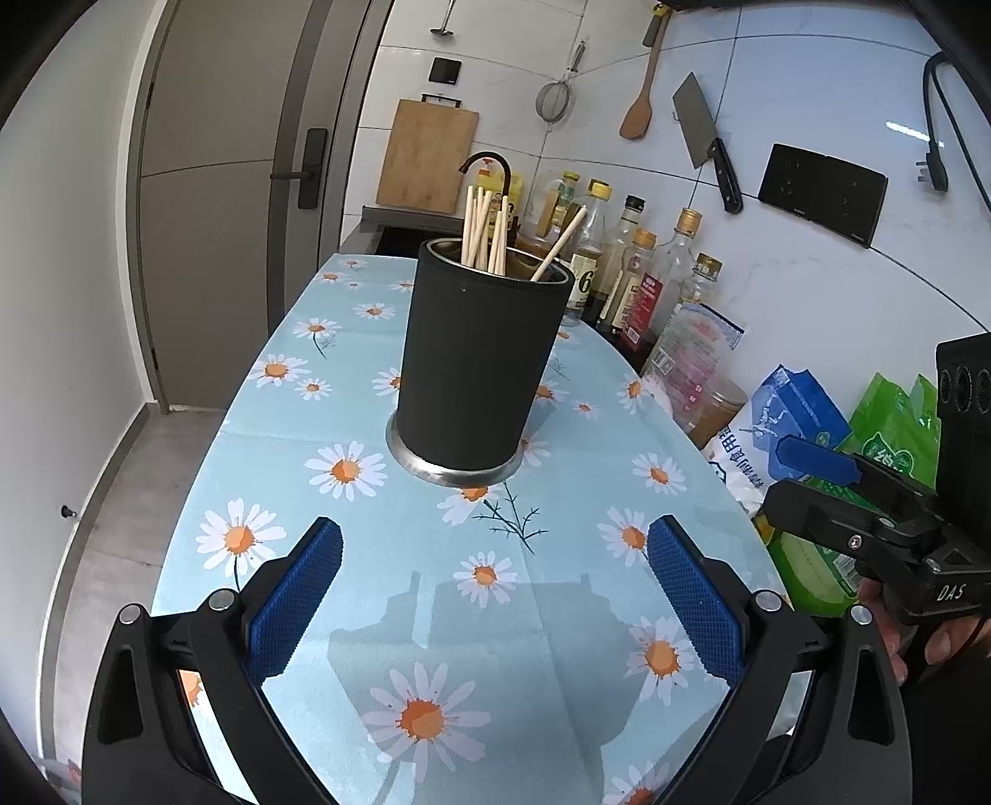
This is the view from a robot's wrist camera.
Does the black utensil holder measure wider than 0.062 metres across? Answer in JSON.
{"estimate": true}
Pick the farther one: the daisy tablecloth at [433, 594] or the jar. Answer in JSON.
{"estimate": "jar"}
